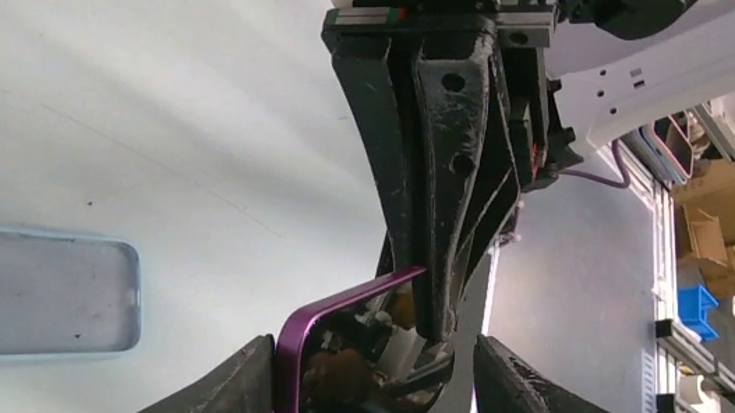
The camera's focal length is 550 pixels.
1. Please tell me the depth of the phone at (359, 377) as seen from the camera. I need it in metres. Answer in JSON.
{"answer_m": 0.174}
2. Sideways adjustment for the phone at (359, 377)? I need it in metres. Answer in JSON. Positive means right.
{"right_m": -0.004}
